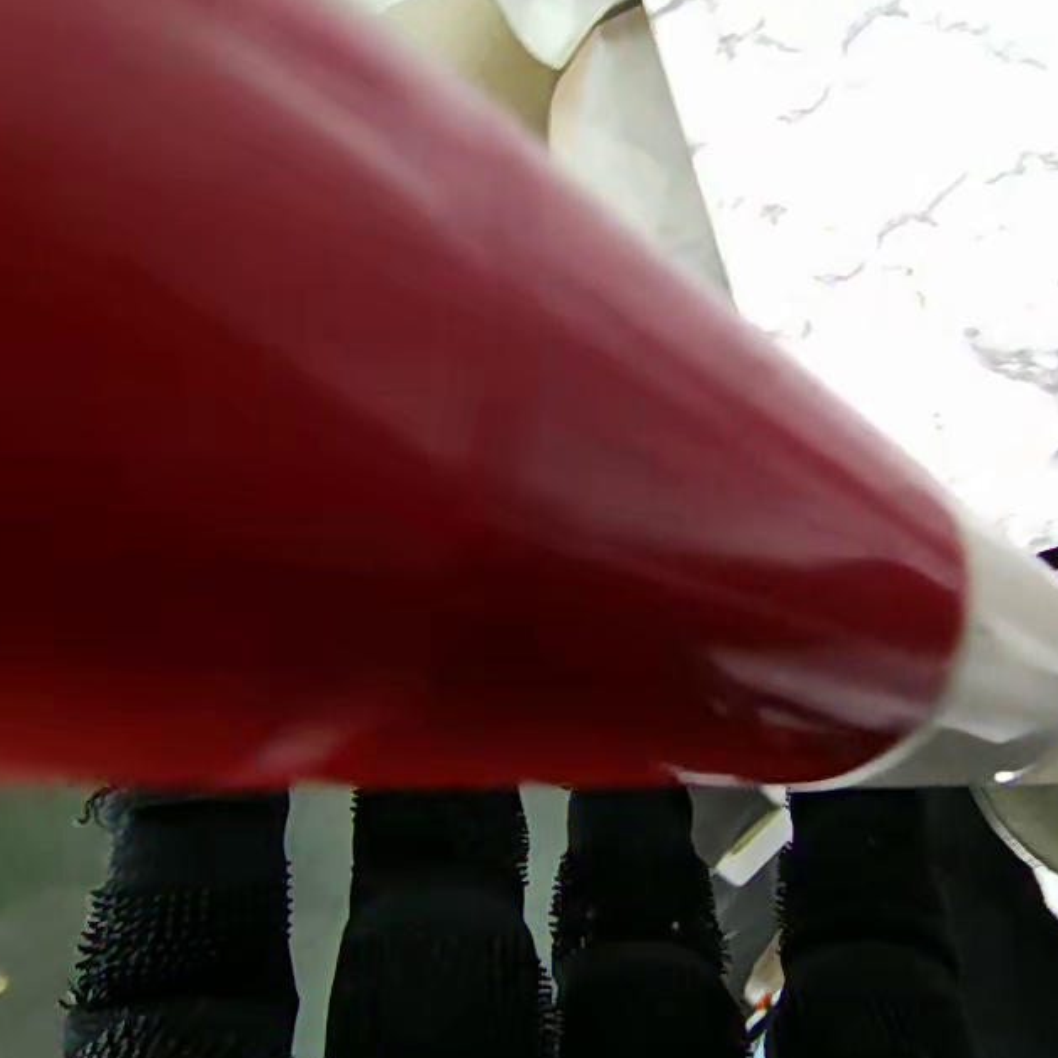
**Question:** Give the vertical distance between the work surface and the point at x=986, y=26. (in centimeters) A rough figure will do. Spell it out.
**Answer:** Zero centimetres

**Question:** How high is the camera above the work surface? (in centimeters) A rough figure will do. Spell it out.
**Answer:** Twenty-six centimetres

